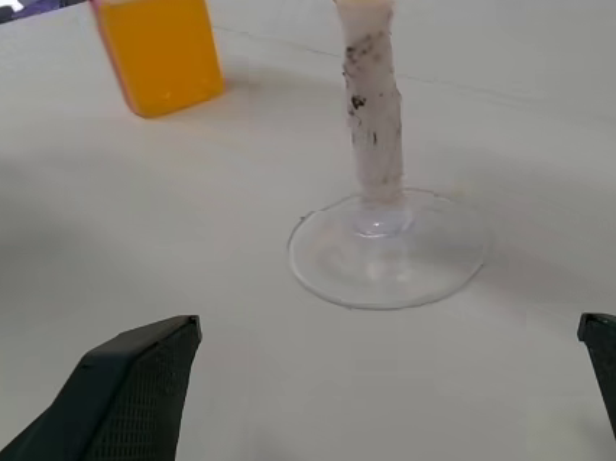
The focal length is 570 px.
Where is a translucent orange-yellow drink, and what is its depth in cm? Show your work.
Position in the image: (156, 33)
Opposite edges: (113, 62), (213, 37)
Size in pixels = √((213 - 113)² + (62 - 37)²) = 103 px
Physical size ≈ 5.8 cm
Depth = focal length × physical size / size in pixels = 570 × 5.8 / 103 = 32.1 cm
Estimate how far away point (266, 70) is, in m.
0.37
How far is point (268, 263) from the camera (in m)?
0.20
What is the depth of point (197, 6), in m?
0.32
